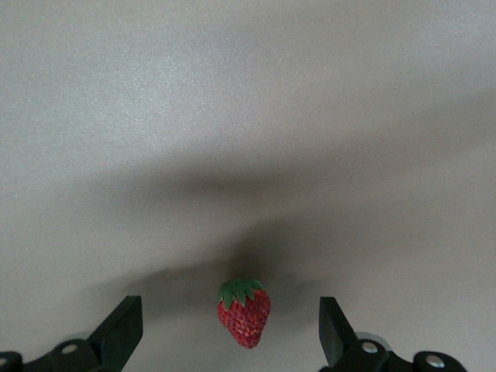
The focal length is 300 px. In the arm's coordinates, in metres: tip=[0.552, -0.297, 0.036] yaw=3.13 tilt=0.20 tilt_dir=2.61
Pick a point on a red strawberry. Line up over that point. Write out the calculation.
Red strawberry: at (243, 315)
Going straight down, the gripper lands at: (231, 302)
Offset right in the image ~ 0.004 m
Offset up in the image ~ 0.002 m
Image right, in the arm's axes = (cos(yaw), sin(yaw)) = (cos(3.13), sin(3.13)) = (-1.000, 0.012)
Image up, in the arm's axes = (-sin(yaw), cos(yaw)) = (-0.012, -1.000)
Move = offset right * image right + offset up * image up = 0.004 * (-1.000, 0.012) + 0.002 * (-0.012, -1.000) = (-0.004, -0.002) m
New position = tip + move = (0.552, -0.297) + (-0.004, -0.002) = (0.548, -0.299) m
Distance to move = sqrt((-0.004)**2 + (-0.002)**2) = 0.004 m
Lined up already (within 0.02 m)? 0.004 < 0.02, so yes
